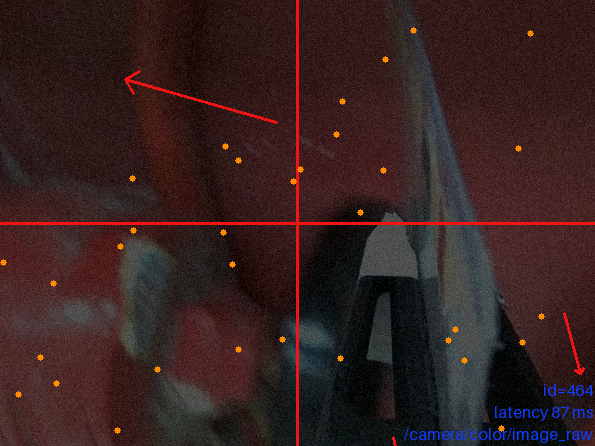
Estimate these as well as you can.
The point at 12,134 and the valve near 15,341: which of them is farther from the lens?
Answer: It's the point at 12,134.
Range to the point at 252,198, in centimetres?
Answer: Estimated at 27.6 centimetres.
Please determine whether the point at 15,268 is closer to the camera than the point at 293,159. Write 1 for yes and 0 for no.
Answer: 1
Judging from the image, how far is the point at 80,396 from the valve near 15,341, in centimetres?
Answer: Around 2.5 centimetres, point to point.
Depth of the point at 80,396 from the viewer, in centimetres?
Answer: Around 17.8 centimetres.
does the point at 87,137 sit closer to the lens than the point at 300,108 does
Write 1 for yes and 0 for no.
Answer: 0
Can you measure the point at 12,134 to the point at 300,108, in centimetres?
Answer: roughly 15.5 centimetres
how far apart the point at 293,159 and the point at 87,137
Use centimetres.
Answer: ~10.5 centimetres
